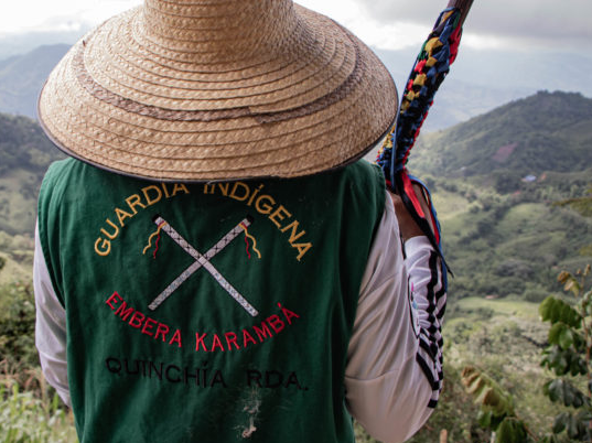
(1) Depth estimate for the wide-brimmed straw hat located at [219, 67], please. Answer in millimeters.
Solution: 751mm.
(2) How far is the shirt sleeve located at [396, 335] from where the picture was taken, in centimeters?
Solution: The camera is 75.9cm from the shirt sleeve located at [396, 335].
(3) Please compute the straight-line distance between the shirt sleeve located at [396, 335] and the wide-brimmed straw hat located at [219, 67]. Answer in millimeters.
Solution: Just about 412mm.
